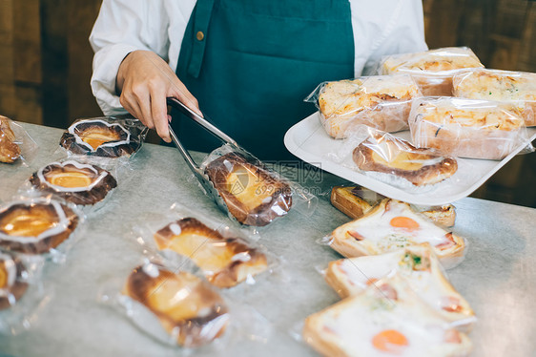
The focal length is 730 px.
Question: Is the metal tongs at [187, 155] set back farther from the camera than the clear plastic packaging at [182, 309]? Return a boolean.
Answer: true

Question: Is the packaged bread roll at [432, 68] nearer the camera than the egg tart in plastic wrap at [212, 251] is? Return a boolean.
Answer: false

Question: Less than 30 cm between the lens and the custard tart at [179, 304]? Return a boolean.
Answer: false

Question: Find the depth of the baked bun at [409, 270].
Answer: 73.8 cm

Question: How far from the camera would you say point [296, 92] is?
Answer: 110.0 cm

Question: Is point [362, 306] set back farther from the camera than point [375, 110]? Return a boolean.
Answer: false

